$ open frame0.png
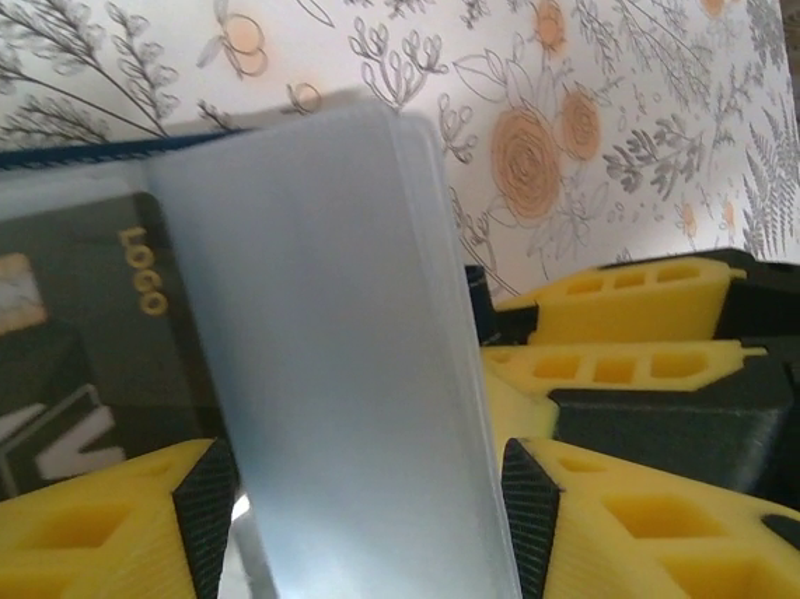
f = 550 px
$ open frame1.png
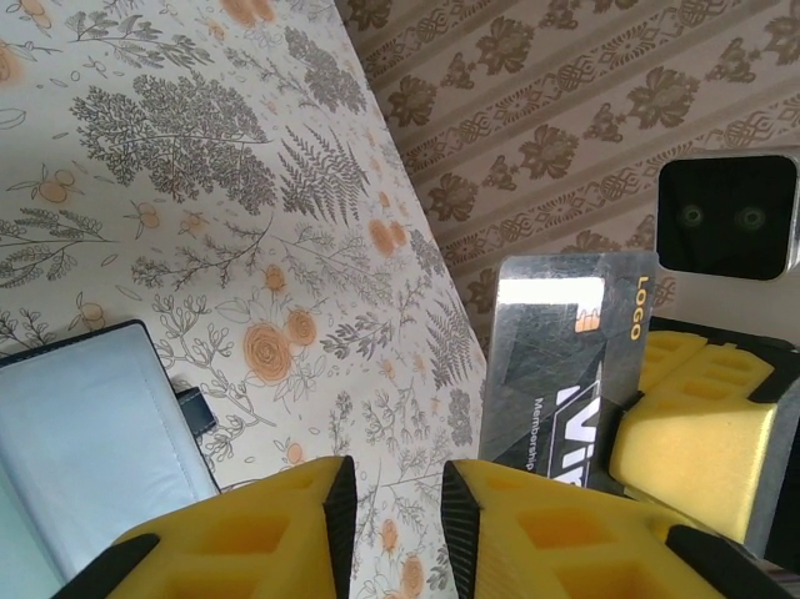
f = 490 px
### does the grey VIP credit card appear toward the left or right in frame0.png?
left

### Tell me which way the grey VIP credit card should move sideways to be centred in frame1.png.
left

